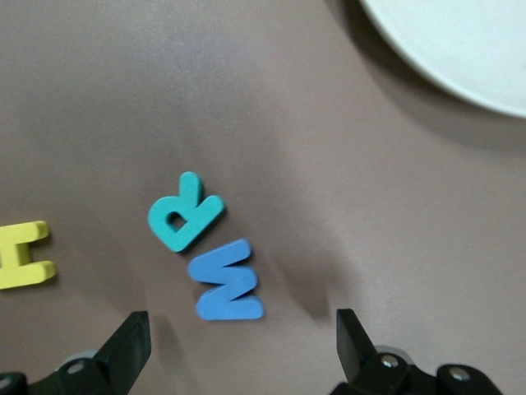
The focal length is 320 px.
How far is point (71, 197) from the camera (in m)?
0.159
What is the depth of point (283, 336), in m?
0.161
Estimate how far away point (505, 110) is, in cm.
13.5
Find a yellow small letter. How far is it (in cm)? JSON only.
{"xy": [19, 271], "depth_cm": 15.0}
